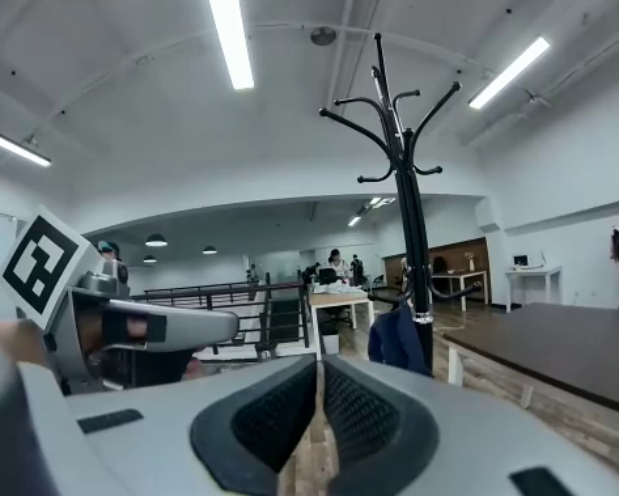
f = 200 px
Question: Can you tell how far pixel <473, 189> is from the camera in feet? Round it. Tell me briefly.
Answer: Approximately 9ft.

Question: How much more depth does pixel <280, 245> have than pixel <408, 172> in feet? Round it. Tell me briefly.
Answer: Something like 14ft.

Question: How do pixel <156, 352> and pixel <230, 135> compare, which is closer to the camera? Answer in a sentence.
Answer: Pixel <156, 352> is nearer.

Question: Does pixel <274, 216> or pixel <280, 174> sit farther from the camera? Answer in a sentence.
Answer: Pixel <274, 216> lies farther out.

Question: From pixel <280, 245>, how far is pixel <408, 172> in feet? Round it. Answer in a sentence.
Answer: The distance is about 14ft.

